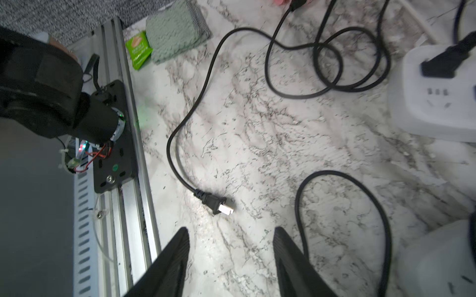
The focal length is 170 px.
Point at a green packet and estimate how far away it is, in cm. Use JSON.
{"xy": [137, 46], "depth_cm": 34.7}
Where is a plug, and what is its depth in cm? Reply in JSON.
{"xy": [214, 201], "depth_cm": 20.2}
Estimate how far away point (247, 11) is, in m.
0.329
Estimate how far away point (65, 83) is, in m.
0.191
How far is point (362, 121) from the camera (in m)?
0.213
